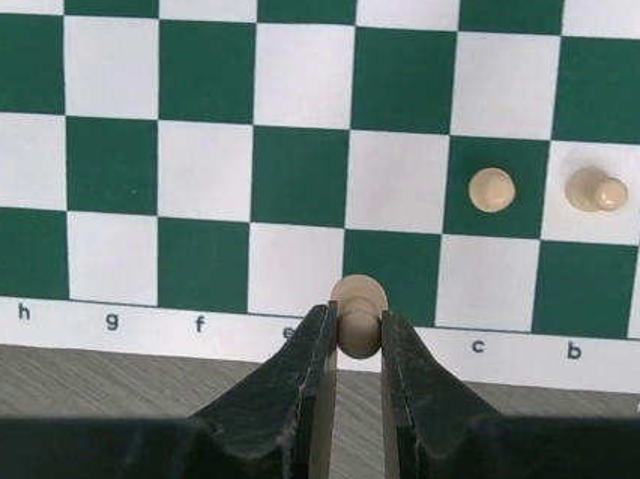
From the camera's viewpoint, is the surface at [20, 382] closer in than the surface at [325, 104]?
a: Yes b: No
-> b
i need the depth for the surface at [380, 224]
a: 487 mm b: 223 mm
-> b
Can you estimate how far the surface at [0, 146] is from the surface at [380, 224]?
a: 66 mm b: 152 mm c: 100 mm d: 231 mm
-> b
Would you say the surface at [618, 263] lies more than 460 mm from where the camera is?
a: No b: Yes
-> a
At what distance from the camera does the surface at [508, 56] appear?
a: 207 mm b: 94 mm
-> a
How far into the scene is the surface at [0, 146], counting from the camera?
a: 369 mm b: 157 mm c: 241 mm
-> c
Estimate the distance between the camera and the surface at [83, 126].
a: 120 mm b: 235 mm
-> b
